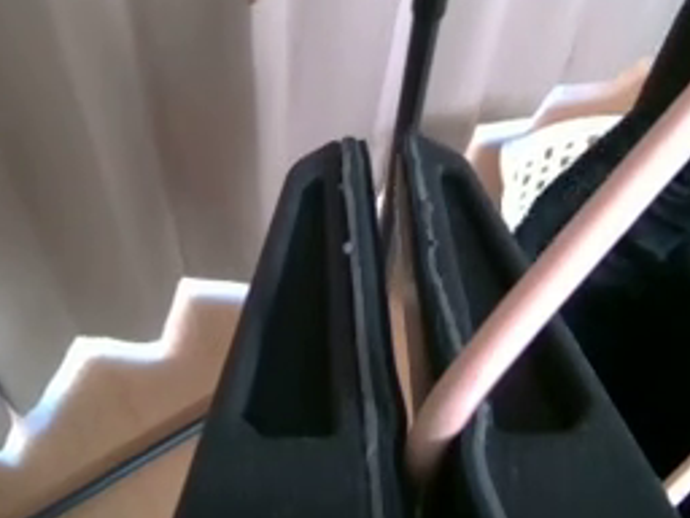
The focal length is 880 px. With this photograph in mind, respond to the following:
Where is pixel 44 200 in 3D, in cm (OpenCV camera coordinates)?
(-33.7, -6.6, 97.2)

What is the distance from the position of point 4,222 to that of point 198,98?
0.842ft

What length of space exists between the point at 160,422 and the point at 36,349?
224 millimetres

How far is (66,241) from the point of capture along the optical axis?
1047 mm

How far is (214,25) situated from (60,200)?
0.272 metres

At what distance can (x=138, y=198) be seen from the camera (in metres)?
1.059

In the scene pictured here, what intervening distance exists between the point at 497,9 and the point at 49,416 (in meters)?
0.863

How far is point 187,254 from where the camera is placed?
120.7 cm

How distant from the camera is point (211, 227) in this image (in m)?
1.190

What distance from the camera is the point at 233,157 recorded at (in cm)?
110.0

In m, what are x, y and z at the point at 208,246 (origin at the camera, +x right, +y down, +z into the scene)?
(-0.189, -0.018, 1.220)

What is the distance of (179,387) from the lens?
134.6 cm

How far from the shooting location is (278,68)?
1013mm

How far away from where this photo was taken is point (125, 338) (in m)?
1.309

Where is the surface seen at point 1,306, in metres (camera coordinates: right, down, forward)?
(-0.421, 0.057, 1.065)

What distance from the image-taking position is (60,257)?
1.067m
